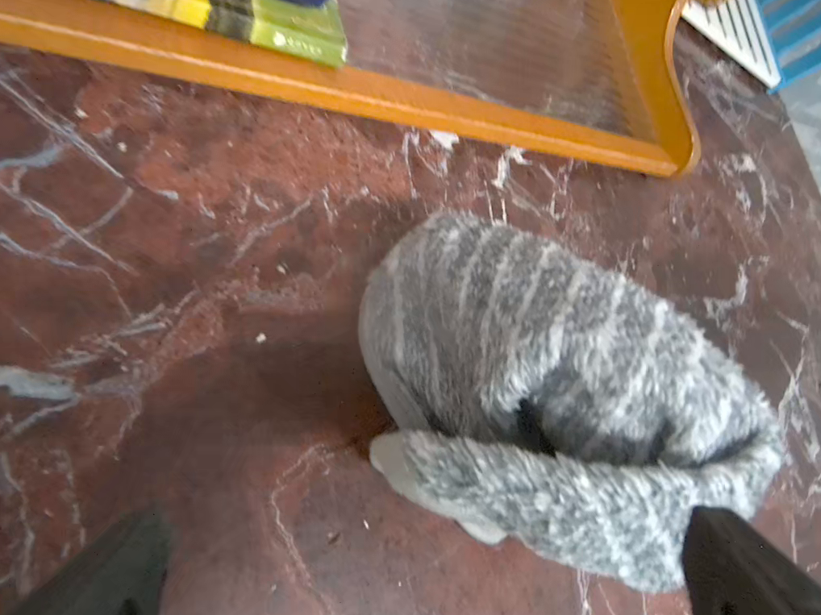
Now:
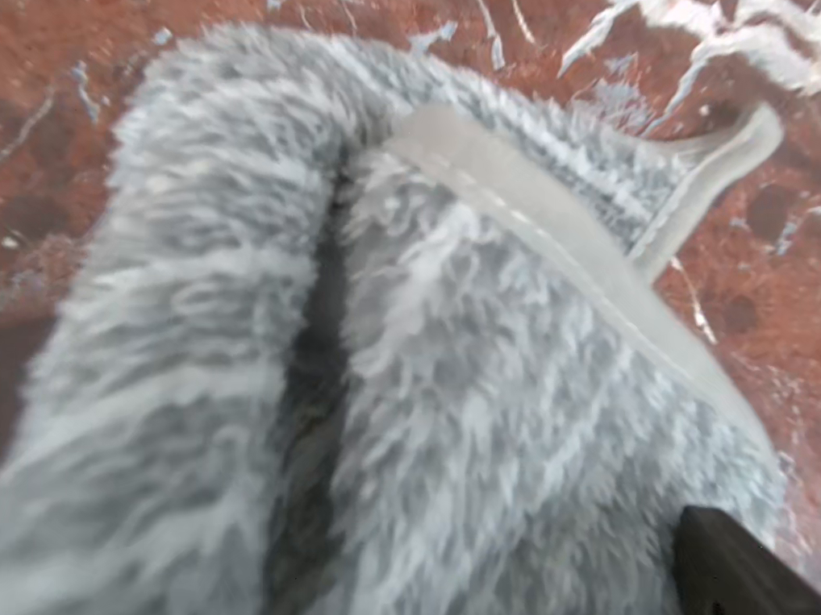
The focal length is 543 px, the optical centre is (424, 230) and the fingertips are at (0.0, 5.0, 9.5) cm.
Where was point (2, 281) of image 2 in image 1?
[275, 289]
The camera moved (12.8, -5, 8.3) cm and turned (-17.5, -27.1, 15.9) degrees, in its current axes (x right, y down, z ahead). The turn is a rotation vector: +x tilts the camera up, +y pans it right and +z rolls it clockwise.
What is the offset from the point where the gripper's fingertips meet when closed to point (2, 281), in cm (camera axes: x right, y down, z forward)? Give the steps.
In image 1: (275, 289)
Lens distortion: small
Without the rotation = (275, 289) rotated by (17.5, 27.1, -15.9) degrees = (534, 123)
Parallax in x = 534 - 2 = 532 px
Pixels from centre = 534 - 424 = 110 px
Depth = (focal length · move right - pixels from centre · move ahead) / parallax = (543 · 12.8 - 110 · 8.3) / 532 = (6950.4 - 913) / 532 = 6037.4 / 532 = 11.3 cm
Right of the camera = (x - centre x) · depth / focal length = (2 - 424) · 11.3 / 543 = -8.8 cm
Down from the camera = (y - centre y) · depth / focal length = (281 - 230) · 11.3 / 543 = 1.1 cm
From the fingertips = (right, down, depth) - fingertips = (-8.8, 1.1, 11.3) - (0.0, 5.0, 9.5) = (-8.8, -3.9, 1.8) cm
Between the fingers? no
